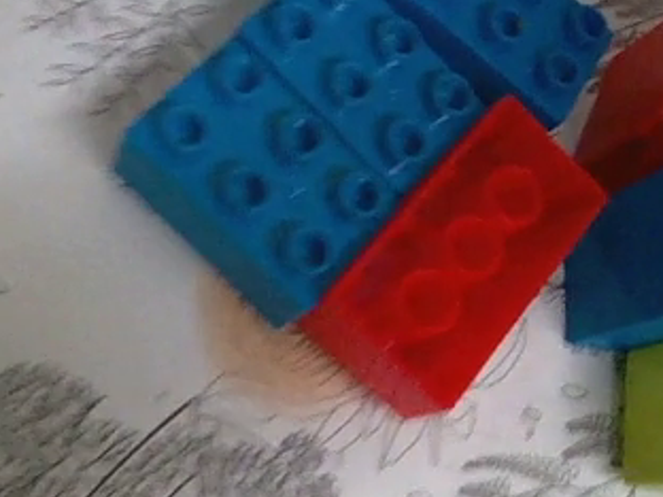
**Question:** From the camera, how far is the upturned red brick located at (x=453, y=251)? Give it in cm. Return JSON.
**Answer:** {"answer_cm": 16.7}

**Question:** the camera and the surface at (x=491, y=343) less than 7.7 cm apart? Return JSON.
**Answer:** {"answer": false}

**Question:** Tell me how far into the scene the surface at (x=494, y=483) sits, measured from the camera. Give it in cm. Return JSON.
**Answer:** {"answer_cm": 18.0}

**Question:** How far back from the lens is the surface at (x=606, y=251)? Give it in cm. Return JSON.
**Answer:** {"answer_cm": 19.0}

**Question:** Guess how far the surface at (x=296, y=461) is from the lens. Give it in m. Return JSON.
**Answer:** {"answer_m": 0.165}

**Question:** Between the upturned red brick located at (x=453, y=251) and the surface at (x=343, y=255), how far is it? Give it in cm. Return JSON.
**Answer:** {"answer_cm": 2.3}

